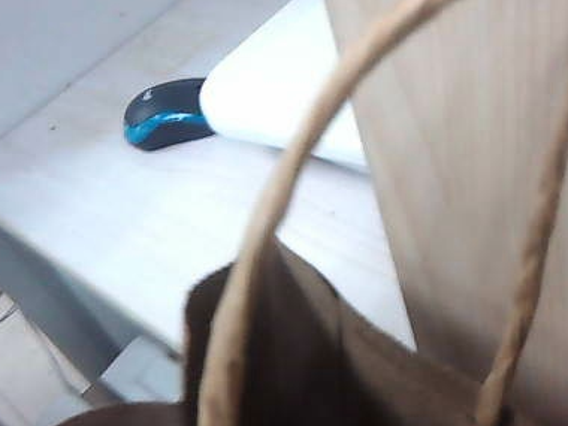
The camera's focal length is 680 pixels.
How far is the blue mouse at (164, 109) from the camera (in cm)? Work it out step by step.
True size: about 5.0 cm
Endpoints: (158, 84), (173, 143)
Size in the image = sqrt((173 - 158)^2 + (143 - 84)^2) = 61 px
Depth = focal length * true size / size in the image = 680 * 5.0 / 61 = 55.7 cm
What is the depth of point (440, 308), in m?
0.18
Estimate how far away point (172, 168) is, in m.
0.54
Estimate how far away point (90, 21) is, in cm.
66.4
